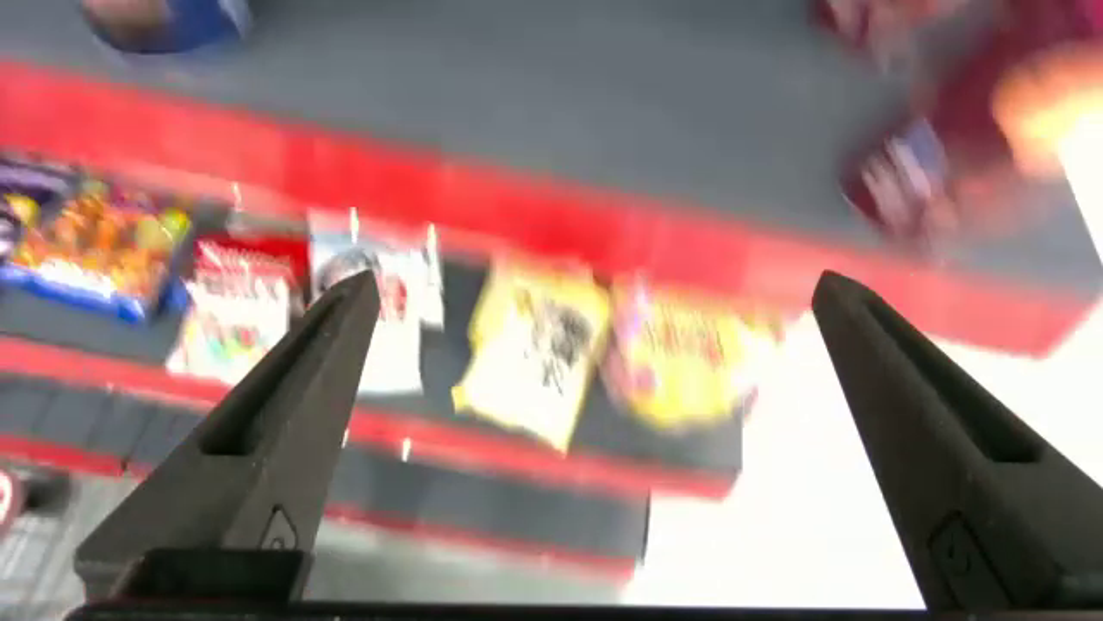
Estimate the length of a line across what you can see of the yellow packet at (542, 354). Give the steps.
Physical size ≈ 14.8 cm
Opposite edges: (473, 330), (592, 371)
Size in the image = sqrt((592 - 473)^2 + (371 - 330)^2) = 126 px
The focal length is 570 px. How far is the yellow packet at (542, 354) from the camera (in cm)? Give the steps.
Depth = focal length * physical size / size in the image = 570 * 14.8 / 126 = 67.0 cm
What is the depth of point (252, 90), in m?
0.253
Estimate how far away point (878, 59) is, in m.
0.341
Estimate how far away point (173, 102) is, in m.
0.242
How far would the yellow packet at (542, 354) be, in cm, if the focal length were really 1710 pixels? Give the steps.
Depth = focal length * physical size / size in the image = 1710 * 14.8 / 126 = 200.9 cm
